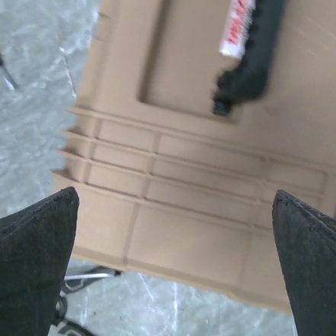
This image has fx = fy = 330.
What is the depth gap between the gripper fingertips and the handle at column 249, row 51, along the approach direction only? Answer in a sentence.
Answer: The along-axis distance from the fingertips to the handle at column 249, row 51 works out to 9.3cm.
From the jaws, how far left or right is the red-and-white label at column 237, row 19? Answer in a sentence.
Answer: Measured left/right from the fingertips, the red-and-white label at column 237, row 19 sits 4.3cm right.
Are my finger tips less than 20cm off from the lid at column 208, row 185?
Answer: yes
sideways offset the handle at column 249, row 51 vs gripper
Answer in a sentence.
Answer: The lateral shift required before the jaws line up with the handle at column 249, row 51 is 4.2cm right.
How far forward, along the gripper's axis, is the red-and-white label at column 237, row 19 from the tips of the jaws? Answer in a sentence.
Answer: In the gripper's forward direction, the gap from the tips to the red-and-white label at column 237, row 19 measures 16.7cm.
